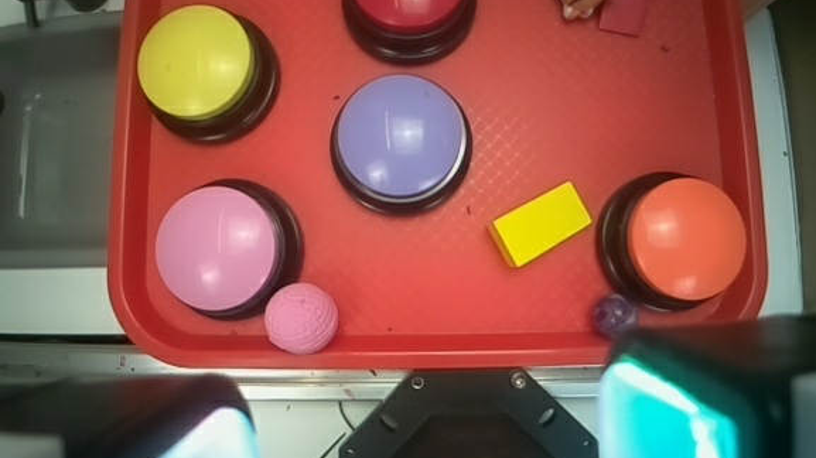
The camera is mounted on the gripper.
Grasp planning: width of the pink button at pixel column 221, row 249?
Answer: The span of the pink button at pixel column 221, row 249 from edge to edge is 7.0 cm.
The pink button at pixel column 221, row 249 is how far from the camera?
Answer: The depth of the pink button at pixel column 221, row 249 is 25.1 cm.
